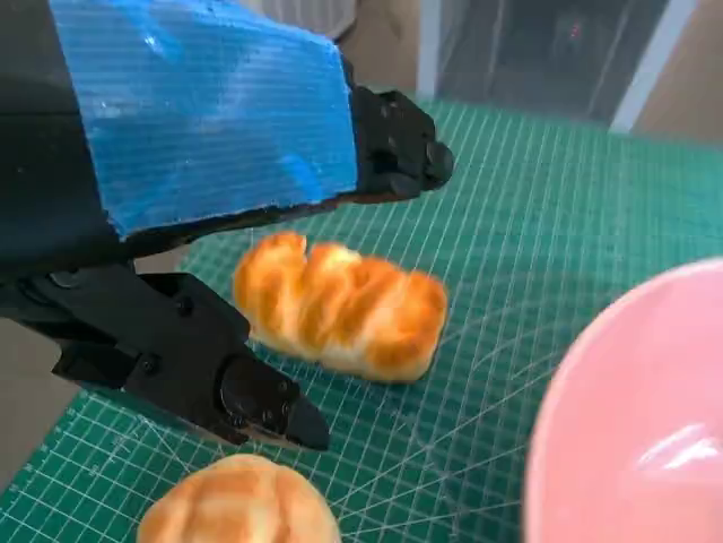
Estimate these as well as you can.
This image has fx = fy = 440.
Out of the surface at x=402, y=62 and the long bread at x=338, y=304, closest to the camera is the long bread at x=338, y=304.
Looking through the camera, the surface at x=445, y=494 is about 19.8 cm away.
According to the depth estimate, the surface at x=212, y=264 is 28.3 cm from the camera.
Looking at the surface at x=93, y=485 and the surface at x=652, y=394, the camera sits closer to the surface at x=652, y=394.
